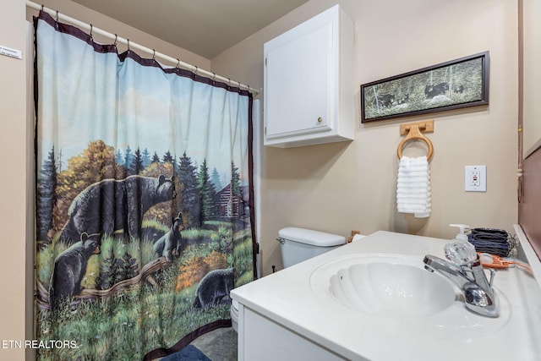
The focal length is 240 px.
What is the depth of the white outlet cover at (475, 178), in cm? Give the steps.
Edge pixels: (475, 165), (475, 192)
True size: about 12.3 cm
Size in the image = 192 - 165 = 27 px
Depth = focal length * true size / size in the image = 240 * 12.3 / 27 = 109.3 cm
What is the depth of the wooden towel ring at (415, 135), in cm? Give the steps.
Edge pixels: (428, 121), (428, 161)
True size: about 20.8 cm
Size in the image = 161 - 121 = 40 px
Depth = focal length * true size / size in the image = 240 * 20.8 / 40 = 124.8 cm
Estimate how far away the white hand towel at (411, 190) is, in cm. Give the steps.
Edge pixels: (418, 156), (418, 218)
True size: about 30.1 cm
Size in the image = 218 - 156 = 62 px
Depth = focal length * true size / size in the image = 240 * 30.1 / 62 = 116.5 cm
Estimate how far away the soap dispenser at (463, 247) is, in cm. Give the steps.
Edge pixels: (451, 223), (467, 266)
True size: about 11.3 cm
Size in the image = sqrt((467 - 451)^2 + (266 - 223)^2) = 46 px
Depth = focal length * true size / size in the image = 240 * 11.3 / 46 = 59.0 cm
